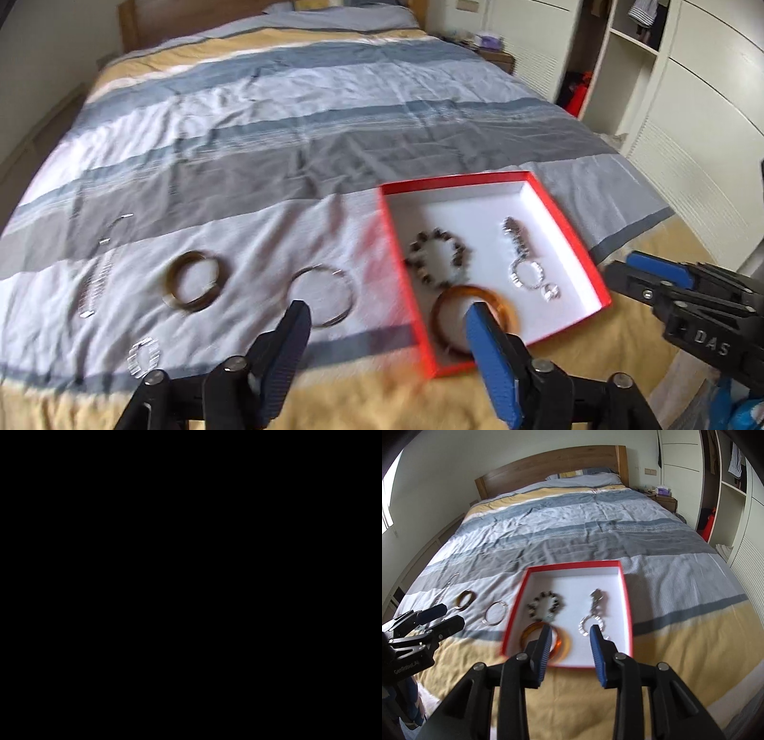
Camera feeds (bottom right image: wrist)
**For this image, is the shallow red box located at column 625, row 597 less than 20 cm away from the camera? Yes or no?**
No

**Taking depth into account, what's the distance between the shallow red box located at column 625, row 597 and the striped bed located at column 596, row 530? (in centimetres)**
~33.1 cm

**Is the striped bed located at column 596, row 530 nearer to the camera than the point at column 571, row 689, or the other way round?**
The point at column 571, row 689

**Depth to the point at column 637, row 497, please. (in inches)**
~29.3 in

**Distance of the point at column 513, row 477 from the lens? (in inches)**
~49.4 in

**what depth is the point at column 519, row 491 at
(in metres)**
~1.156 m

